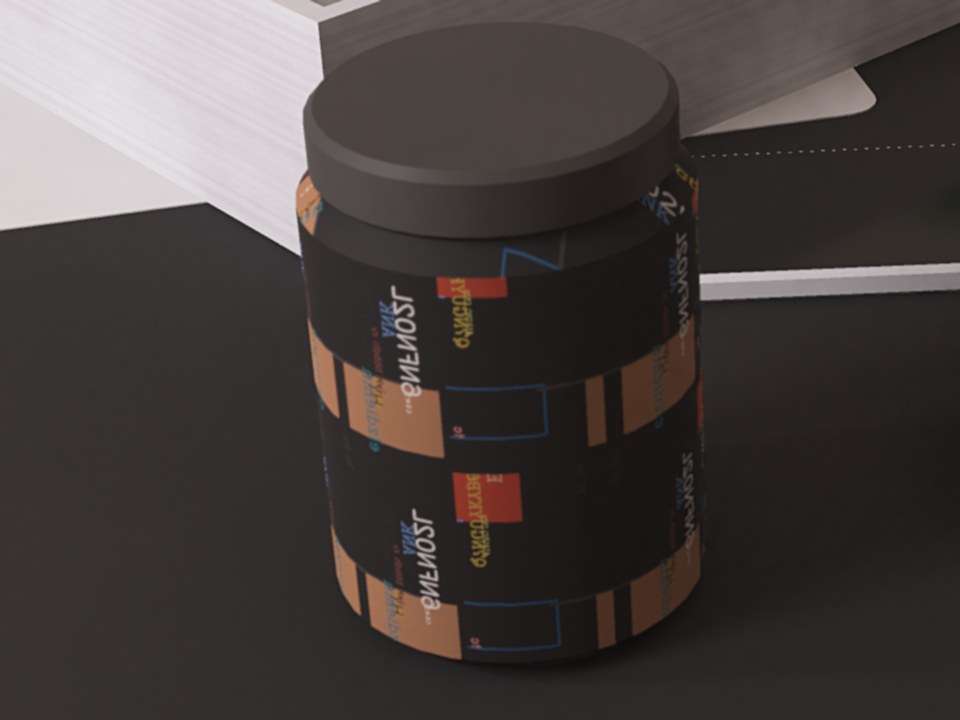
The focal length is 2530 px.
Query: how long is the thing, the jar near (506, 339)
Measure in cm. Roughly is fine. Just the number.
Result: 13
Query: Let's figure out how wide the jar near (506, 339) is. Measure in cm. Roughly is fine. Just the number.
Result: 8
